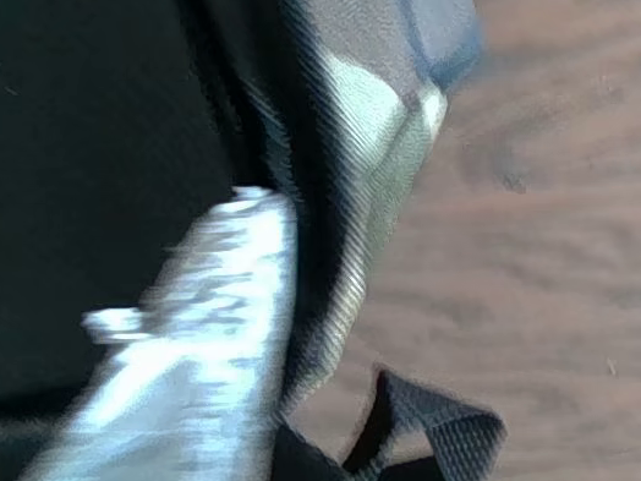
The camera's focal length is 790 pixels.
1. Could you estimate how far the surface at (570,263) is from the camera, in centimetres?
29.1
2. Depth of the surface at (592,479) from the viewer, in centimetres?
32.9
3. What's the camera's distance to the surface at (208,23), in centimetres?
13.1
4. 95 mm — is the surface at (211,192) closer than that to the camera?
no
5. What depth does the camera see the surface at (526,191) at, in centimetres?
28.2
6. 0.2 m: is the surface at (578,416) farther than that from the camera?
yes
